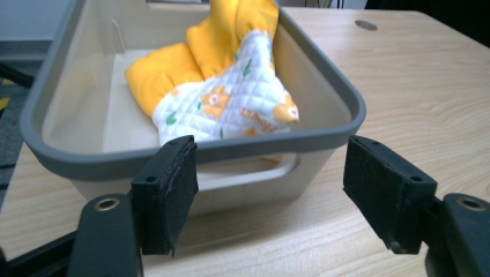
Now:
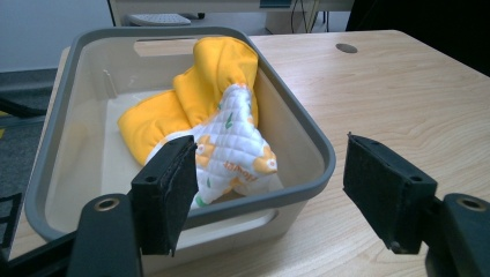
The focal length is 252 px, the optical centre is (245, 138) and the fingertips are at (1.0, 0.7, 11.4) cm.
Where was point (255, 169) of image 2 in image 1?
[275, 117]
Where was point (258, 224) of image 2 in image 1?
[276, 175]
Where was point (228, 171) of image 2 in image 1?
[244, 119]
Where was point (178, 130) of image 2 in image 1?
[190, 82]
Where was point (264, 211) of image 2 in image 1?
[284, 157]
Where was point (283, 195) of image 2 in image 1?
[307, 138]
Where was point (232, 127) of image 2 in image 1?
[251, 73]
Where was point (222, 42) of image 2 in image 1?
out of view
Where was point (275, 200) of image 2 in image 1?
[298, 142]
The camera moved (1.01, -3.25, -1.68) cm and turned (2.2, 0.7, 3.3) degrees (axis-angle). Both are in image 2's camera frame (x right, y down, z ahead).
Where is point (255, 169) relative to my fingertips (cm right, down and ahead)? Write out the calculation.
Same point in image 1: (275, 117)
Lens distortion: small
Corrected for the turn = (275, 117) rotated by (-2.2, -0.7, -3.3) degrees = (271, 125)
Parallax in y = 125 - 169 = -44 px
Pixels from centre = 125 - 138 = -13 px
Depth = (focal length * move down - pixels from centre * move ahead) / parallax = (252 * (-3.25) - (-13) * (-1.68)) / (-44) = (-819 - 21.84) / (-44) = -840.84 / (-44) = 19.1 cm
Right of the camera = (x - centre x) * depth / focal length = (255 - 245) * 19.1 / 252 = 0.8 cm
Down from the camera = (y - centre y) * depth / focal length = (169 - 138) * 19.1 / 252 = 2.3 cm
From the fingertips = (right, down, depth) - fingertips = (0.8, 2.3, 19.1) - (1.0, 0.7, 11.4) = (-0.2, 1.6, 7.7) cm
Between the fingers? no
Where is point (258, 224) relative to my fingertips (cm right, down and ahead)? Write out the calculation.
Same point in image 1: (276, 175)
Lens distortion: small
Corrected for the turn = (276, 175) rotated by (-2.2, -0.7, -3.3) degrees = (275, 183)
Parallax in y = 183 - 224 = -41 px
Pixels from centre = 183 - 138 = 45 px
Depth = (focal length * move down - pixels from centre * move ahead) / parallax = (252 * (-3.25) - 45 * (-1.68)) / (-41) = (-819 - (-75.6)) / (-41) = -743.4 / (-41) = 18.1 cm
Right of the camera = (x - centre x) * depth / focal length = (258 - 245) * 18.1 / 252 = 0.9 cm
Down from the camera = (y - centre y) * depth / focal length = (224 - 138) * 18.1 / 252 = 6.2 cm
From the fingertips = (right, down, depth) - fingertips = (0.9, 6.2, 18.1) - (1.0, 0.7, 11.4) = (-0.1, 5.5, 6.7) cm
Between the fingers? no
